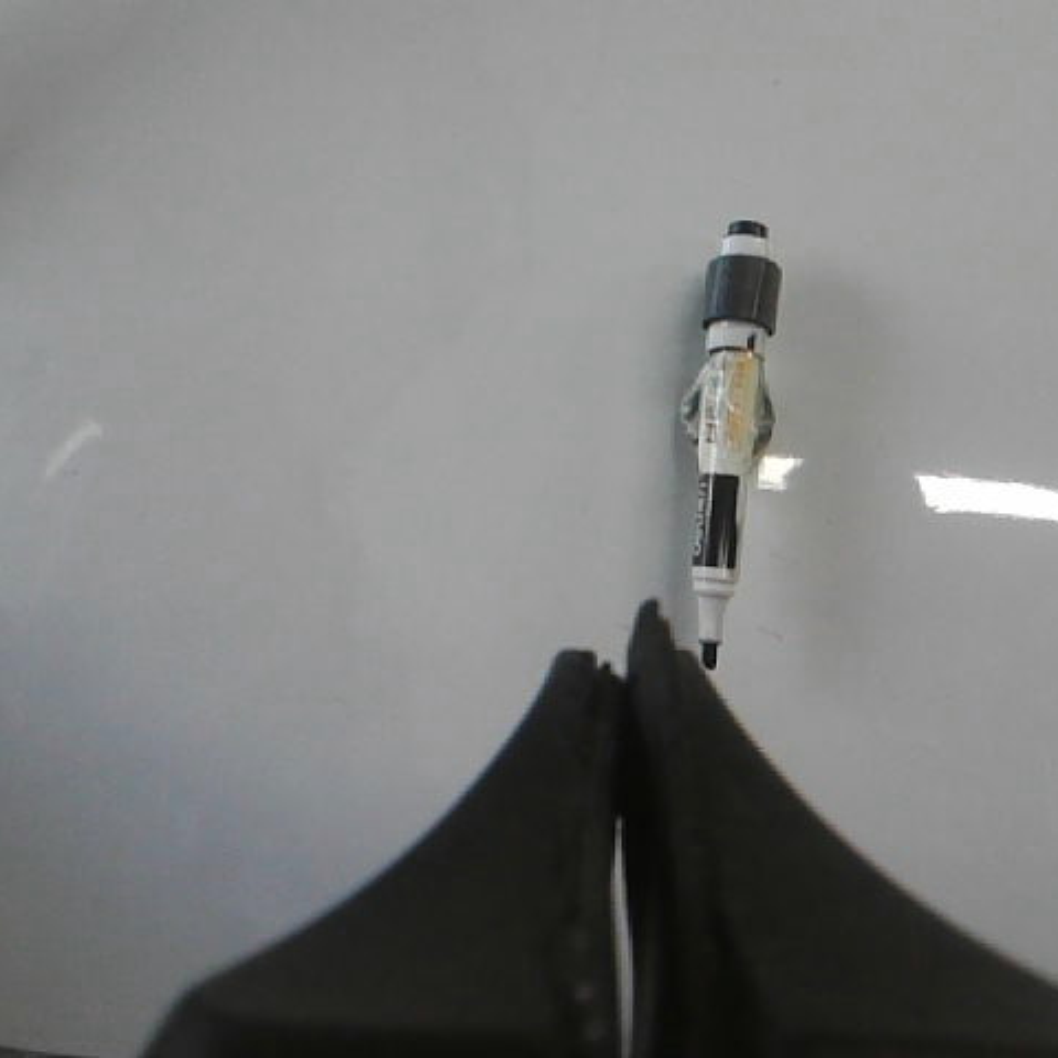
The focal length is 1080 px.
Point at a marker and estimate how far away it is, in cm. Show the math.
Pixel: (728, 413)
Opposite edges: (717, 654), (737, 222)
Apparent size = √((737 - 717)² + (654 - 222)²) = 432 px
True size ≈ 13.5 cm
Distance = focal length × true size / apparent size = 1080 × 13.5 / 432 = 33.8 cm
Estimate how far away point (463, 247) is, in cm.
36.8
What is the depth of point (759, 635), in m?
0.354
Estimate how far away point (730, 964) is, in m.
0.067
